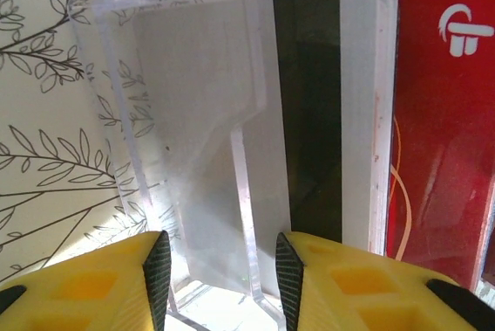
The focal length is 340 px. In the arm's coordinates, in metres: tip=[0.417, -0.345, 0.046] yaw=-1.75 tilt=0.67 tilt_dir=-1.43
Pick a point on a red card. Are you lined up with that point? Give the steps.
Red card: at (443, 130)
Where the gripper would land if lowered straight down: (197, 224)
Gap right in the image ≈ 0.037 m
Gap up in the image ≈ 0.034 m
Image right, in the arm's axes = (cos(yaw), sin(yaw)) = (cos(-1.75), sin(-1.75)) = (-0.178, -0.984)
Image up, in the arm's axes = (-sin(yaw), cos(yaw)) = (0.984, -0.178)
Move = gap right · image right + gap up · image up = 0.037 · (-0.178, -0.984) + 0.034 · (0.984, -0.178) = (0.027, -0.042) m
Goal = tip + move = (0.417, -0.345) + (0.027, -0.042) = (0.444, -0.387) m
Distance to move = √(0.027² + (-0.042)²) = 0.050 m
Lined up (within 0.02 m)? 0.050 ≥ 0.02, so no
